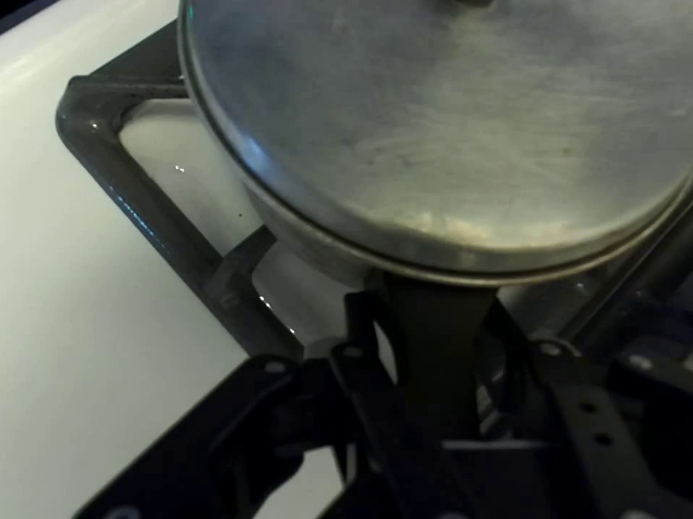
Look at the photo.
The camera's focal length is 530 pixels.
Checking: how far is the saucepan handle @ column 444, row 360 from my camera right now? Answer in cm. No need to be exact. About 14 cm
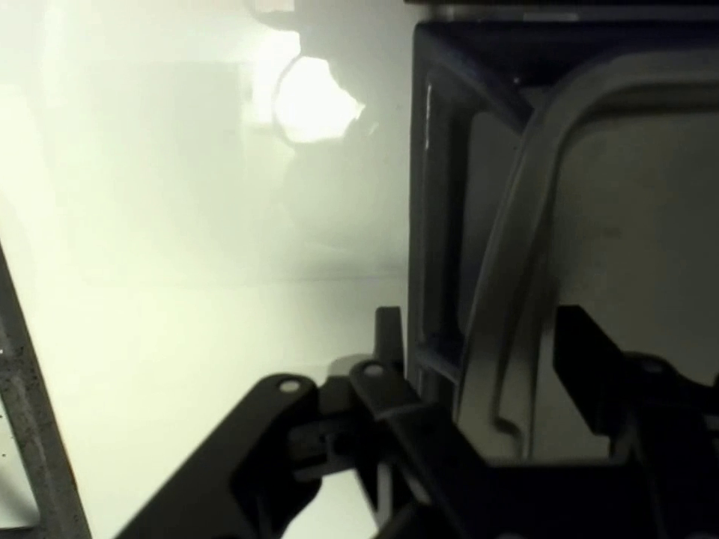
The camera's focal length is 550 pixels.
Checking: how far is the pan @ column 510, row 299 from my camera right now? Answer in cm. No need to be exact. About 14 cm
